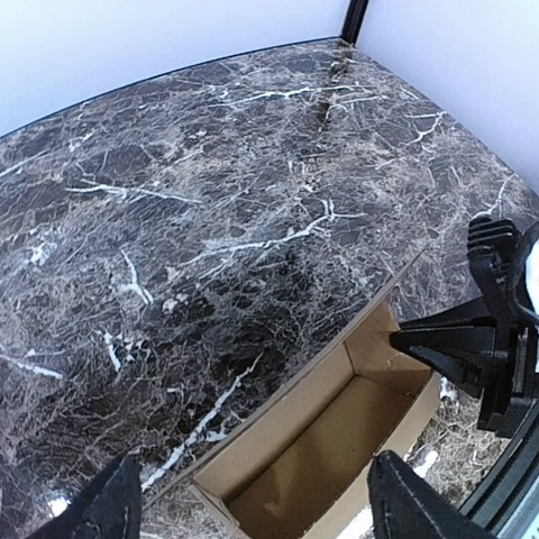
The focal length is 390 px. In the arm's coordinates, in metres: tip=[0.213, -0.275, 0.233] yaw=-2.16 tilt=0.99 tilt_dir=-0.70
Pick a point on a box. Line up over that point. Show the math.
Box: pixel (284, 477)
Going straight down, the gripper lands at: (214, 484)
Gap right in the image ≈ 0.052 m
Gap up in the image ≈ 0.005 m
Image right, in the arm's axes = (cos(yaw), sin(yaw)) = (cos(-2.16), sin(-2.16)) = (-0.556, -0.831)
Image up, in the arm's axes = (-sin(yaw), cos(yaw)) = (0.831, -0.556)
Move = gap right × image right + gap up × image up = 0.052 × (-0.556, -0.831) + 0.005 × (0.831, -0.556) = (-0.025, -0.046) m
Target = tip + move = (0.213, -0.275) + (-0.025, -0.046) = (0.188, -0.321) m
Distance to move = √((-0.025)² + (-0.046)²) = 0.052 m
Lined up before moving (within 0.02 m)? 0.052 ≥ 0.02, so no
